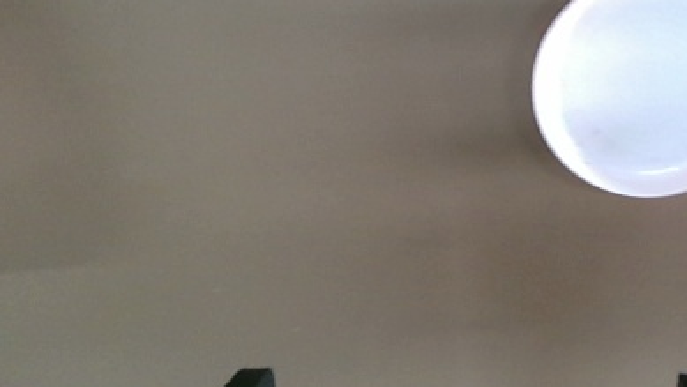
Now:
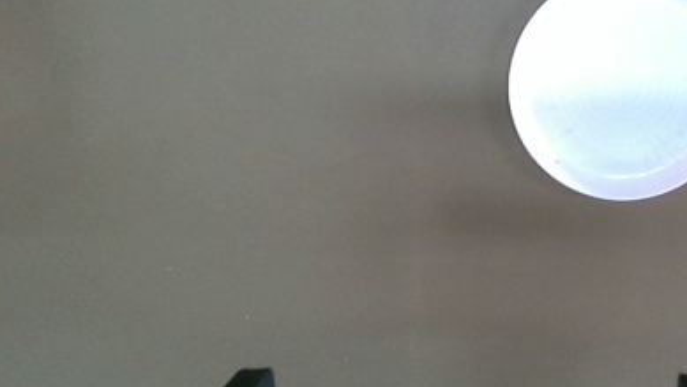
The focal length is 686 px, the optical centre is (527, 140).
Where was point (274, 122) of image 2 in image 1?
[304, 144]
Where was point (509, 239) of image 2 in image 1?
[544, 239]
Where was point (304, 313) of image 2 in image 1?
[350, 322]
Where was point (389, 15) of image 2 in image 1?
[408, 31]
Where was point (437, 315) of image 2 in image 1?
[479, 315]
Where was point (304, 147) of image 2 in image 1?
[336, 166]
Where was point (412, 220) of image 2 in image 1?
[447, 227]
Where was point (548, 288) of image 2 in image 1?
[585, 283]
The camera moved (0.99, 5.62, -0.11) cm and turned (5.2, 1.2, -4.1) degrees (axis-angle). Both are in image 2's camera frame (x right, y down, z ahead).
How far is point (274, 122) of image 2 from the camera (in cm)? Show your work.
Match in image 1: (304, 144)
Lens distortion: small
Without the rotation = (304, 144) rotated by (-5.2, -1.2, 4.1) degrees = (285, 190)
Shift in y = 190 - 122 = 68 px
Pixels from centre = 190 - 140 = 50 px
Depth = (focal length * move down - pixels from centre * move ahead) / shift = (686 * 5.62 - 50 * (-0.11)) / 68 = (3855.32 - (-5.5)) / 68 = 3860.82 / 68 = 56.8 cm
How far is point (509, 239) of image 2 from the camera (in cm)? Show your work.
Match in image 1: (544, 239)
Lens distortion: small
Without the rotation = (544, 239) rotated by (-5.2, -1.2, 4.1) degrees = (520, 304)
Shift in y = 304 - 239 = 65 px
Pixels from centre = 304 - 140 = 164 px
Depth = (focal length * move down - pixels from centre * move ahead) / shift = (686 * 5.62 - 164 * (-0.11)) / 65 = (3855.32 - (-18.04)) / 65 = 3873.36 / 65 = 59.6 cm
